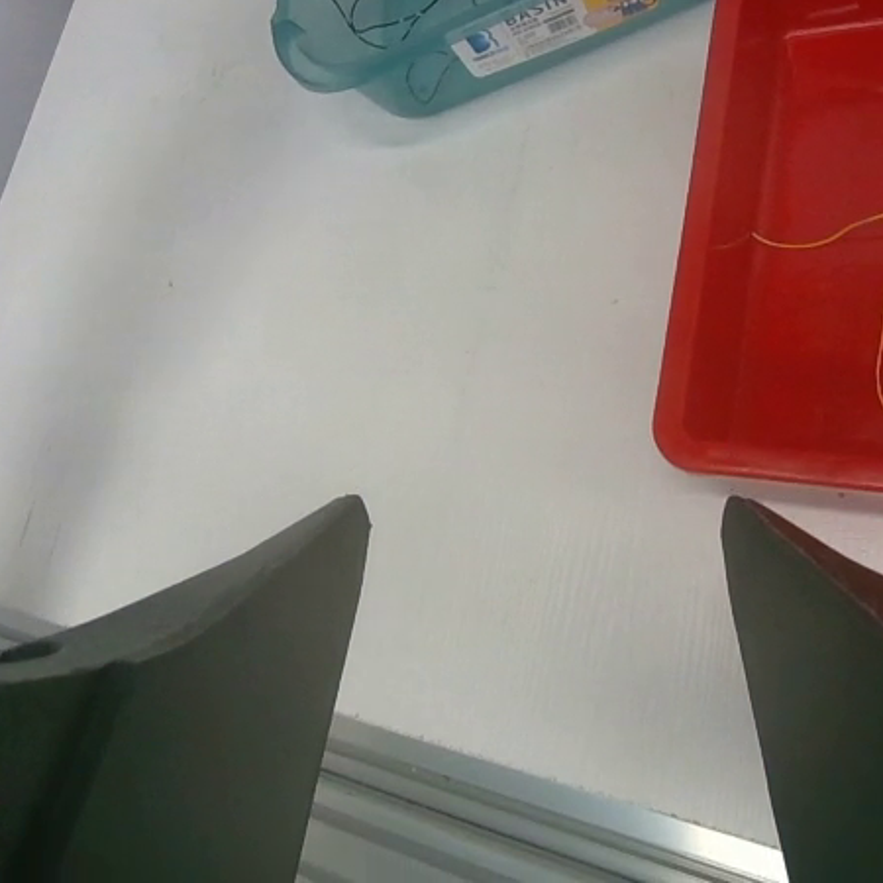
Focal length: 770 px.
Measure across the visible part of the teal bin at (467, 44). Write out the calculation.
Physical size: about 24.5 cm
Edges: (273, 28), (640, 28)
Size in the image = 640 - 273 = 367 px
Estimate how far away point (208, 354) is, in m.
0.574
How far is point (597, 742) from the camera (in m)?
0.384
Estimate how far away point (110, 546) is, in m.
0.563
